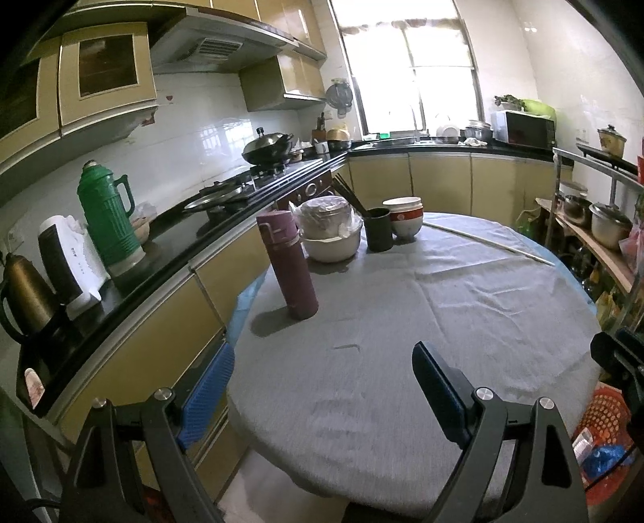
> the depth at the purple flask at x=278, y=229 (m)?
Estimated at 0.397 metres.
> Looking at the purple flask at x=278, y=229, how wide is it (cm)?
I'd say 6.0 centimetres.
